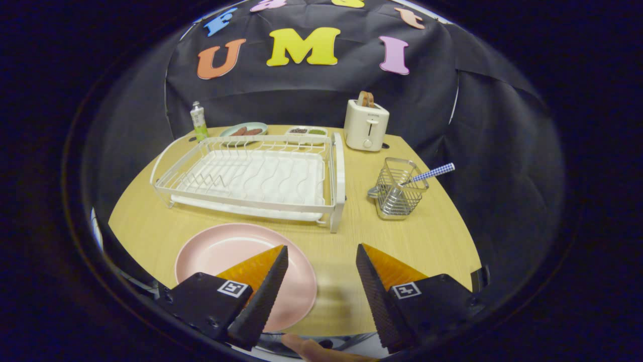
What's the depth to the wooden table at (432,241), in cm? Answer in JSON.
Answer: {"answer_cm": 24.7}
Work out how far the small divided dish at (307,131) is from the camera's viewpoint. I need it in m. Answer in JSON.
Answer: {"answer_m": 0.628}
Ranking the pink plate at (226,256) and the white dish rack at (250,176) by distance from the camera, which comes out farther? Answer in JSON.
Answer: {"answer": "white dish rack"}
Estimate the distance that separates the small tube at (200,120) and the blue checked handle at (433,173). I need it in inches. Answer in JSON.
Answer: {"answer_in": 30.3}
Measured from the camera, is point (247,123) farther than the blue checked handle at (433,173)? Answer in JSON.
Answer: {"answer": true}
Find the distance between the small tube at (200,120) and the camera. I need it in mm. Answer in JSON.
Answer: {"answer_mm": 444}
